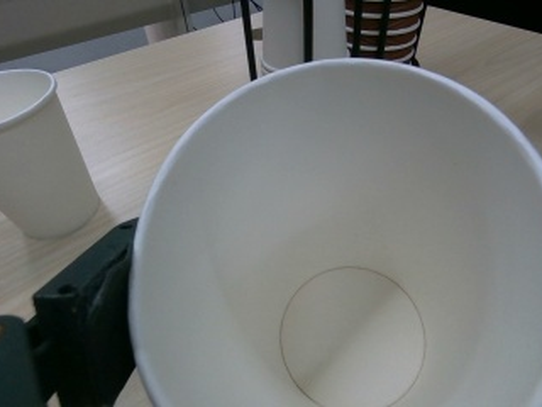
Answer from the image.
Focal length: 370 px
The white cup at (12, 150) has a depth from the camera of 20.9 centimeters.
Of the two, the point at (405, 156) and the point at (17, 224), the one nearest the camera is the point at (405, 156).
Measured from the camera, the closer of the point at (60, 189) and the point at (156, 255) is the point at (156, 255).
The scene depth at the point at (437, 207) is 9.4 centimeters.
The camera sees the point at (131, 287) at a depth of 7.2 centimeters.
In this image, the depth of the point at (193, 340) is roughly 8.2 centimeters.
